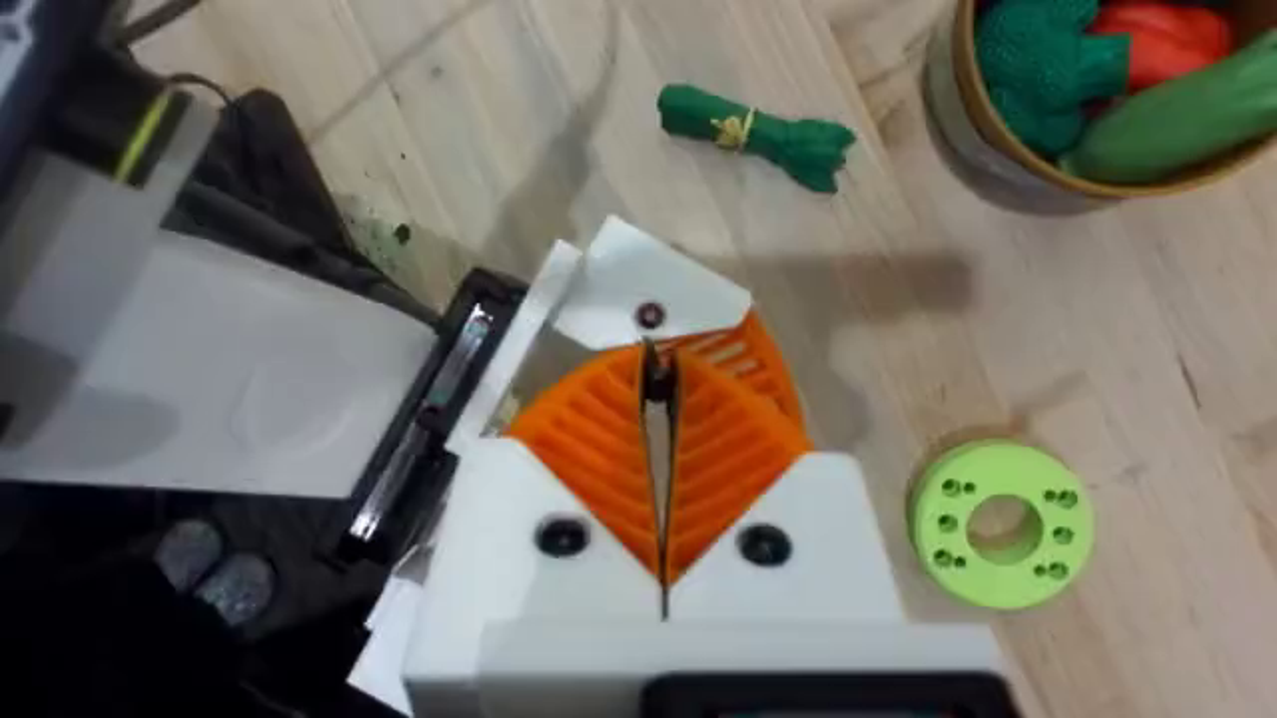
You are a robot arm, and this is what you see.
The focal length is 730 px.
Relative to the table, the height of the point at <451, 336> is 20 cm.
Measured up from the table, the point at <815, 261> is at 0 cm.
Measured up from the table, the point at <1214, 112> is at 10 cm.
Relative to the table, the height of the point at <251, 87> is 0 cm.
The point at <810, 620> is 33 cm above the table.
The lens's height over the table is 41 cm.
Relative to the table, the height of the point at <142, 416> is 26 cm.
